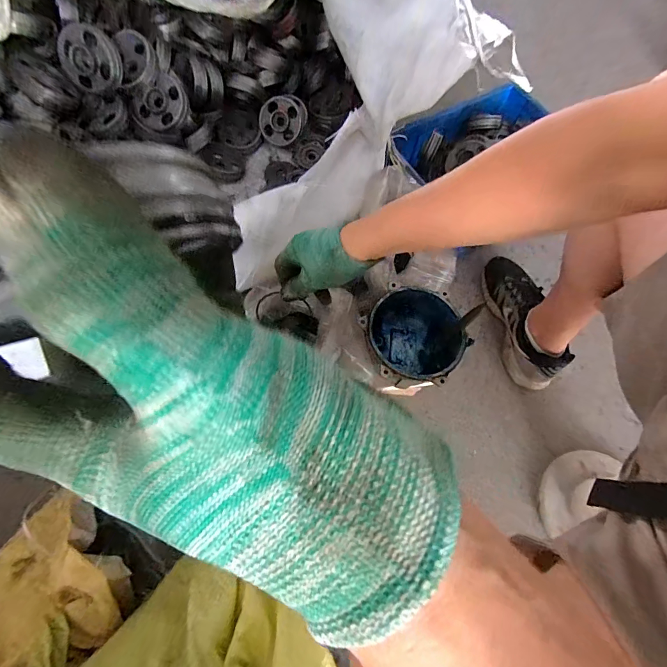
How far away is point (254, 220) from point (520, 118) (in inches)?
29.32

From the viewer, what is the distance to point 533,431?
720 millimetres

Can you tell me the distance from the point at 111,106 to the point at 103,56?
0.07 meters

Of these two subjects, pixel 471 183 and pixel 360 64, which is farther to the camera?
pixel 360 64

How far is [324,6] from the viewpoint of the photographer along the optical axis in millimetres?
668

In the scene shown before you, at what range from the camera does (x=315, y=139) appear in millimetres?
771

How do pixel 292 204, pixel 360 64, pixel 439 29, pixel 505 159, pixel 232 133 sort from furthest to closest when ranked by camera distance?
pixel 232 133 > pixel 360 64 > pixel 439 29 > pixel 292 204 > pixel 505 159

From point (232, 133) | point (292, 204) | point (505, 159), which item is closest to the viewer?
point (505, 159)

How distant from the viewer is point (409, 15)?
1.986 ft

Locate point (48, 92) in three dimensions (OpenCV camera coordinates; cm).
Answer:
(-41.6, -35.2, 54.3)

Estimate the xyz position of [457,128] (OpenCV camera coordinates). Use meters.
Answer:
(0.274, -0.454, 0.822)

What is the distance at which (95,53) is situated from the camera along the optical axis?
56.7 centimetres

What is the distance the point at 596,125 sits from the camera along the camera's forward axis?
29.4cm

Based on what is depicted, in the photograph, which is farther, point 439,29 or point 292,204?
point 439,29

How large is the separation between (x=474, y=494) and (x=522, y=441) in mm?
143

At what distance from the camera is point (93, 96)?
1.948 ft

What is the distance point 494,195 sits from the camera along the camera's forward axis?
0.33 metres

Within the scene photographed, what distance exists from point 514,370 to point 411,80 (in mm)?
548

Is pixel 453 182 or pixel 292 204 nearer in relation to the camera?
pixel 453 182

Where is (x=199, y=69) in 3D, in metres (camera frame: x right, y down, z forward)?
(-0.244, -0.480, 0.678)

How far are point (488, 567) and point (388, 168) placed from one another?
0.67 m

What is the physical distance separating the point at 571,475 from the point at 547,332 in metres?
0.26

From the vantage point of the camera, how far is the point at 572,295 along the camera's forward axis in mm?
569
